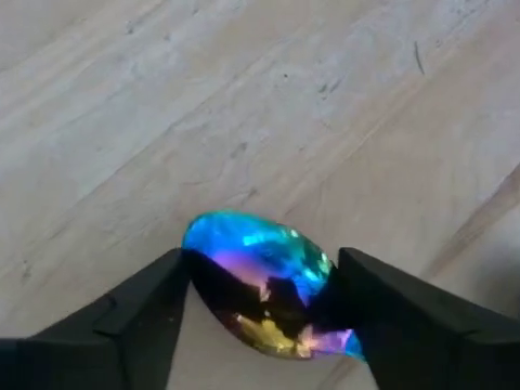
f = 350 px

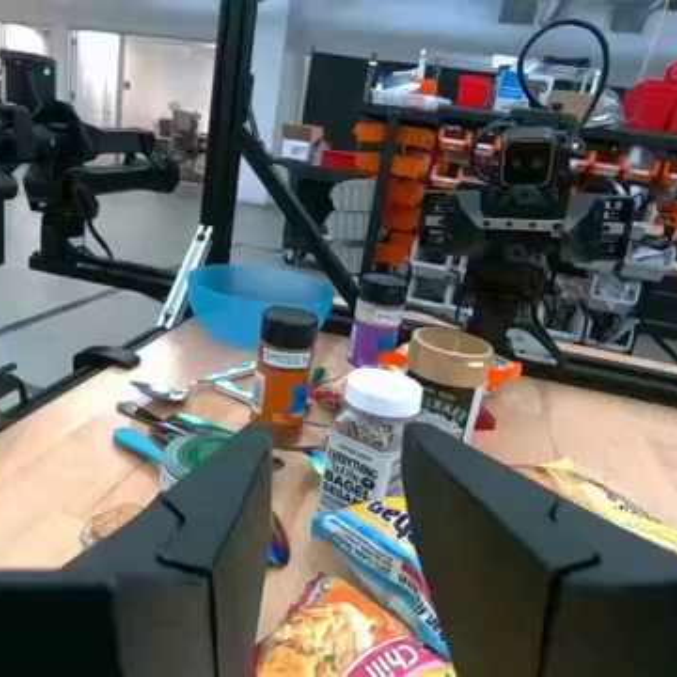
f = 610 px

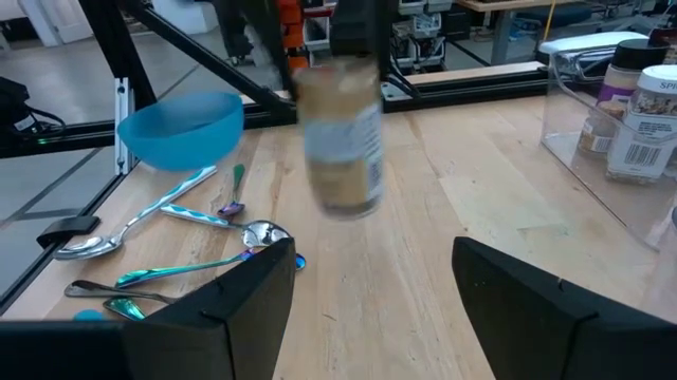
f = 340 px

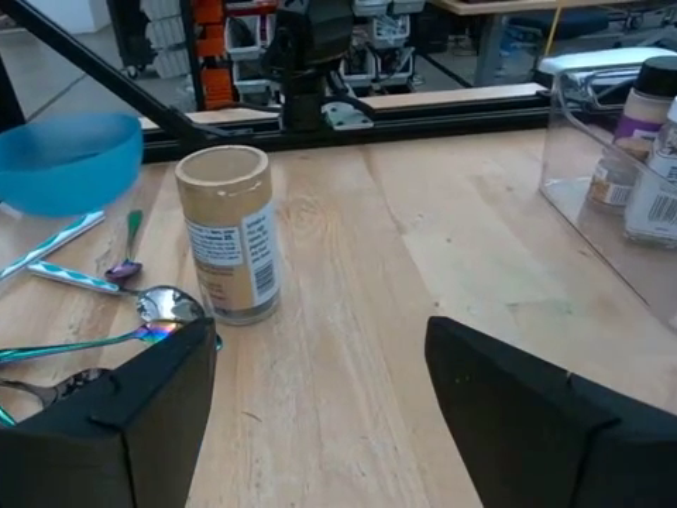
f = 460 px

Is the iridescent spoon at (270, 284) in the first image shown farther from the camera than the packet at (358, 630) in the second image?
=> No.
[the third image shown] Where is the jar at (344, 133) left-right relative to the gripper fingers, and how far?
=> Left: 0.8 cm.
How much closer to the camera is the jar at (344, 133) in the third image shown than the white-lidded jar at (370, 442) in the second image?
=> 11.9 cm.
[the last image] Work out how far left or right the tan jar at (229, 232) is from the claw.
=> Left: 3.9 cm.
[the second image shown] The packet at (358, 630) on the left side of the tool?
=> No.
